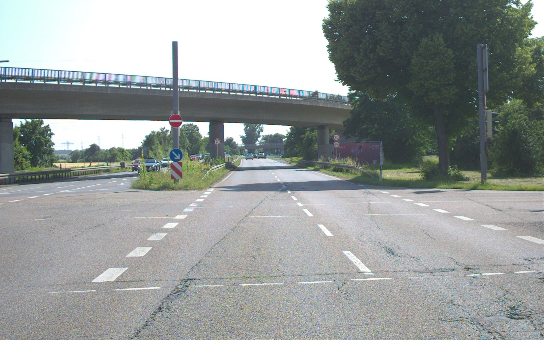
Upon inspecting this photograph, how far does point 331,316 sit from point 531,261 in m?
5.49

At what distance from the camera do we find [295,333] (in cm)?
839

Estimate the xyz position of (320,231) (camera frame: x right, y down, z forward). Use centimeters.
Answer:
(100, 128, 1934)

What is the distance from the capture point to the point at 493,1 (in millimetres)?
49591

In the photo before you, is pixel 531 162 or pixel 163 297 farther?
pixel 531 162

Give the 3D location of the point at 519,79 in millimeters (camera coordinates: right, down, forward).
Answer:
(12703, -4393, 49405)

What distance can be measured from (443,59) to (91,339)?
4278 cm

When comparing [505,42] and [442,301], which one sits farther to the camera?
[505,42]

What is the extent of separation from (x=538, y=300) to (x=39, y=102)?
6555cm

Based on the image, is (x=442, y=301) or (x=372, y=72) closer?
(x=442, y=301)

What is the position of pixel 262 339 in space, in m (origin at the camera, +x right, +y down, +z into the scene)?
(-0.07, 1.42, 8.01)

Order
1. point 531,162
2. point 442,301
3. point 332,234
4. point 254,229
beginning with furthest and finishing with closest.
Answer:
1. point 531,162
2. point 254,229
3. point 332,234
4. point 442,301

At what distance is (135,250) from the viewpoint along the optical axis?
1545 cm

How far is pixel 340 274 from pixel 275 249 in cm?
335

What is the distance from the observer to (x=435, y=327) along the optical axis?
8.56m

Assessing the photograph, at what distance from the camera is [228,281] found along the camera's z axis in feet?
38.4

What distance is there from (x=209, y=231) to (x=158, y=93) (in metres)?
60.1

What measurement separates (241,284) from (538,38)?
44789 mm

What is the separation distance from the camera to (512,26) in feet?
166

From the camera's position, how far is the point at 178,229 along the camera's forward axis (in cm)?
1997

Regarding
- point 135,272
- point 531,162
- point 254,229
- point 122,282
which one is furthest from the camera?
point 531,162

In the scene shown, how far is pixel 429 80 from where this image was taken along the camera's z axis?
4996 centimetres

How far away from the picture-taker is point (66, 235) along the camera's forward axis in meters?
18.5
